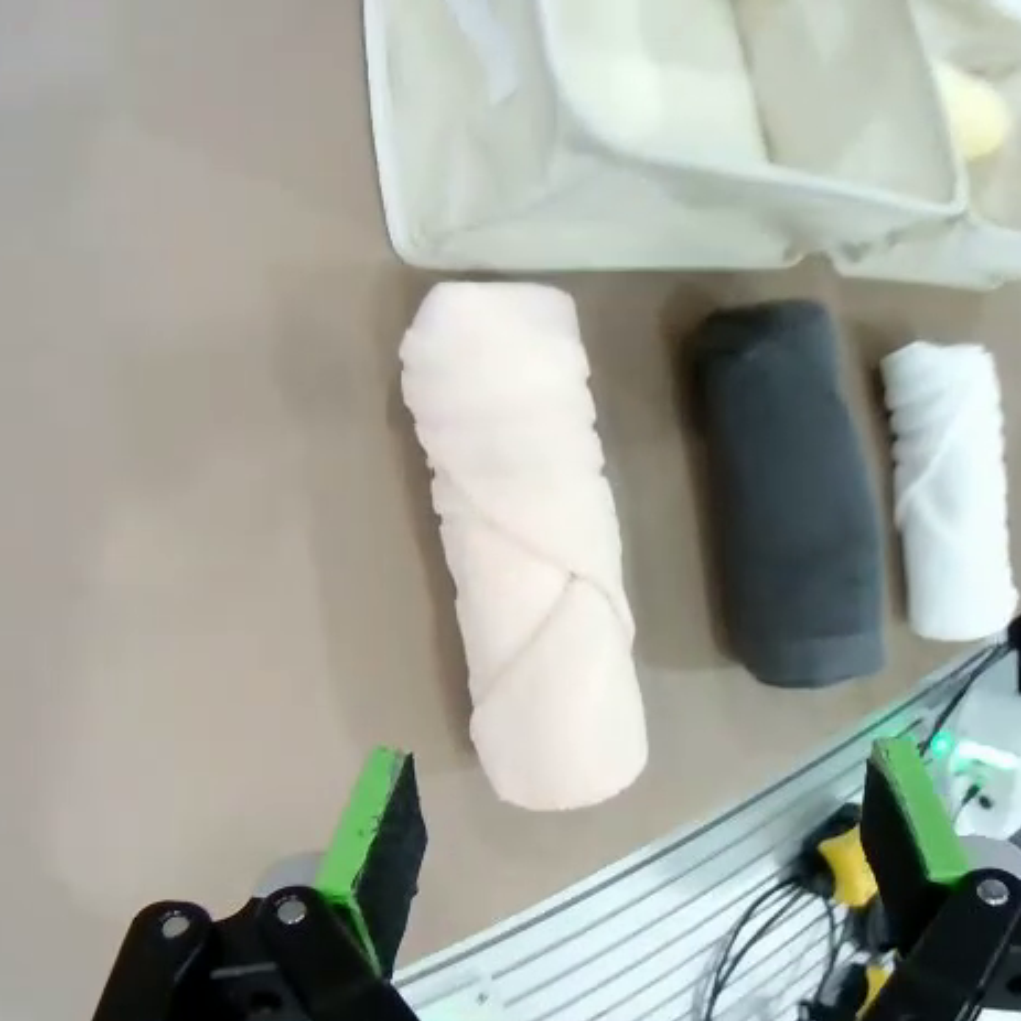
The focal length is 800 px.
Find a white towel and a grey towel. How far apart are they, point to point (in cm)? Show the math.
White towel: pixel (492, 358), depth ≈ 28.7 cm
Grey towel: pixel (792, 486), depth ≈ 39.6 cm
Offset across the image ≈ 13.8 cm
Depth offset = 39.6 - 28.7 = 10.9 cm
Distance = sqrt(offset across the image^2 + depth offset^2) = sqrt(13.8^2 + 10.9^2) = 17.6 cm
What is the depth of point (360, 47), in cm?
31.0
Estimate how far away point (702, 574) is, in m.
0.443
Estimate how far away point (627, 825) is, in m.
0.412
